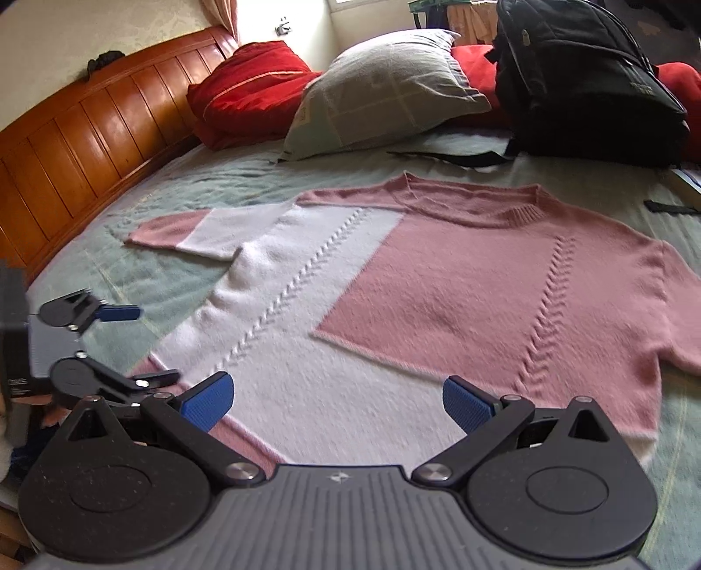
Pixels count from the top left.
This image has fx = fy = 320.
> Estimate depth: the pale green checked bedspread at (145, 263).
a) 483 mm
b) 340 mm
a
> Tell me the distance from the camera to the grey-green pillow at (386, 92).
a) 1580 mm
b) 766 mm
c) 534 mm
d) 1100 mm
c
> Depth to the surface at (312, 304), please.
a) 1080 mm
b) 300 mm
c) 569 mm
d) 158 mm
b
